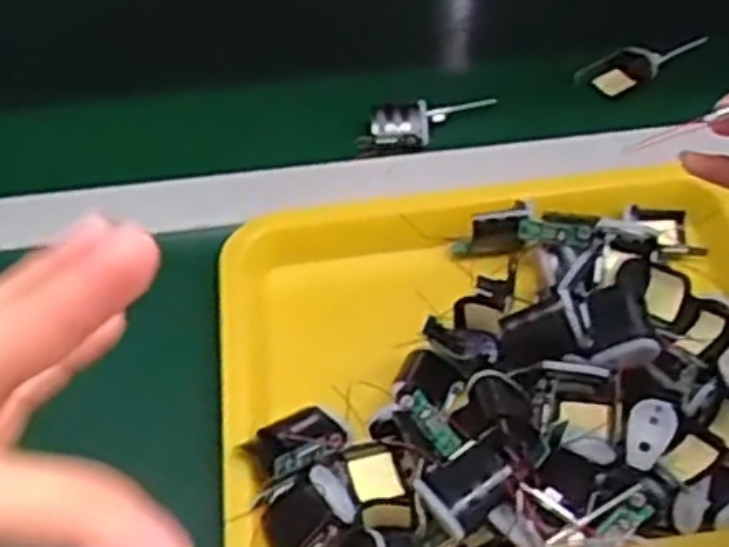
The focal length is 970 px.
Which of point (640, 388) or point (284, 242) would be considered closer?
point (640, 388)

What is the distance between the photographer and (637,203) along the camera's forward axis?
62.0cm

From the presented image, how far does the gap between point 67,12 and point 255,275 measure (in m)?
0.616

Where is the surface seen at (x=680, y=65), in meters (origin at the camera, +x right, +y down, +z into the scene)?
(0.232, -0.153, 0.712)

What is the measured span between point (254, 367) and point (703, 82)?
37.9 centimetres

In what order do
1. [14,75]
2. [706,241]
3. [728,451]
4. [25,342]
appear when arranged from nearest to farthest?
[25,342]
[728,451]
[706,241]
[14,75]

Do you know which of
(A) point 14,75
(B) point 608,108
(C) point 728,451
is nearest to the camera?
(C) point 728,451

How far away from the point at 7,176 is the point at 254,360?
281mm

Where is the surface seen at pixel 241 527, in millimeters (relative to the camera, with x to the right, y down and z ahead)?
(-63, 130, 498)

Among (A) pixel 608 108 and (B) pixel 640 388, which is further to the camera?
(A) pixel 608 108

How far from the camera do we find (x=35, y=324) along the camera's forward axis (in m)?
0.184

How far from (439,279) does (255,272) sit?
119 mm

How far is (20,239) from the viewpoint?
0.684 m

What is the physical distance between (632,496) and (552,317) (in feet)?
0.353

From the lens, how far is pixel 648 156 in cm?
68.3

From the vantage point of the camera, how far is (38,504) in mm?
169

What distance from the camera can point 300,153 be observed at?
77.7 cm

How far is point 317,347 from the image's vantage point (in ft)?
2.108

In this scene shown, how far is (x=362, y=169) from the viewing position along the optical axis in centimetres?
69.2

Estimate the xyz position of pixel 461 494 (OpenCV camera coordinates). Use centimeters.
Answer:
(4.7, 10.7, 47.1)

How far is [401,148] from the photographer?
27.60 inches

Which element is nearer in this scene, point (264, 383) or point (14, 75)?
point (264, 383)

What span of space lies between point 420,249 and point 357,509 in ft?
0.637
